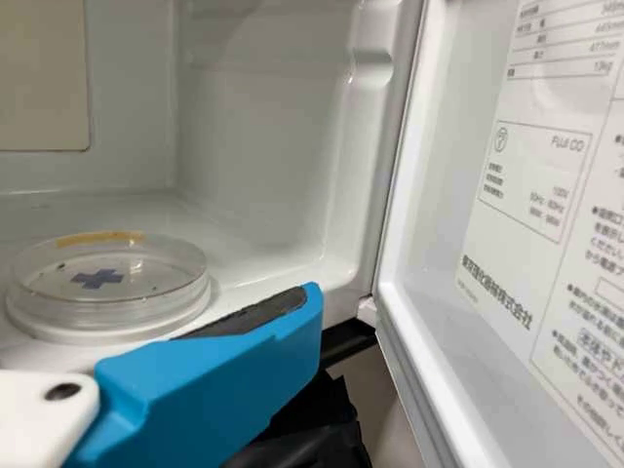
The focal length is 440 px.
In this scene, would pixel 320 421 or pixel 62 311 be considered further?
pixel 320 421

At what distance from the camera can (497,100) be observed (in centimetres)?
18.2

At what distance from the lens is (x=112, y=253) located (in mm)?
268

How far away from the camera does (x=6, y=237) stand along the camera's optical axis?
0.284 m

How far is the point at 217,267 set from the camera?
28.7 cm

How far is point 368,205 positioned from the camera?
0.284m

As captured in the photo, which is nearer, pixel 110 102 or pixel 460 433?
pixel 460 433

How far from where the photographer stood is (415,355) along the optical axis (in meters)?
0.210

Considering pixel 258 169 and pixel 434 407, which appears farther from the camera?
pixel 258 169

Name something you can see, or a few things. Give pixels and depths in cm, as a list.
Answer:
- petri dish (108, 289): 23.6 cm

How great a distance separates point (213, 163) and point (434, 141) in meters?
0.217

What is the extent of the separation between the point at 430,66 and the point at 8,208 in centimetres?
31.6

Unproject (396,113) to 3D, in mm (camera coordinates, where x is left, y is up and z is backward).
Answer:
(-51, 72, -265)

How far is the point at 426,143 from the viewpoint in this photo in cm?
24.6

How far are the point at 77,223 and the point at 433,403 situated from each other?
0.273 metres

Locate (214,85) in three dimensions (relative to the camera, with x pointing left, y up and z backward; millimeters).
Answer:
(84, 127, -378)

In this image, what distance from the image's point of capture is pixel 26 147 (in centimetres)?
36.3

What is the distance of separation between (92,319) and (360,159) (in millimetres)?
177
